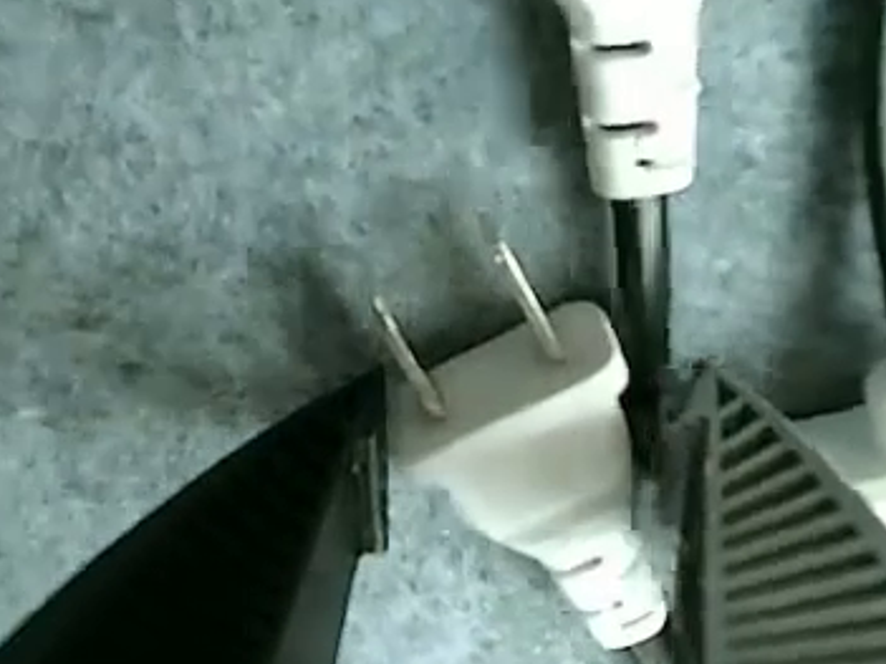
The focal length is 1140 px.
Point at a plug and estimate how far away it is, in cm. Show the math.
Pixel: (513, 400)
Opposite edges: (408, 472), (627, 437)
Apparent size = √((627 − 408)² + (472 − 437)²) = 222 px
True size ≈ 2.2 cm
Depth = focal length × true size ÷ apparent size = 1140 × 2.2 ÷ 222 = 11.3 cm
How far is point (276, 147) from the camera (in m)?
0.11
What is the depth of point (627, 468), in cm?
11.4
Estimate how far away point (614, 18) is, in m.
0.09
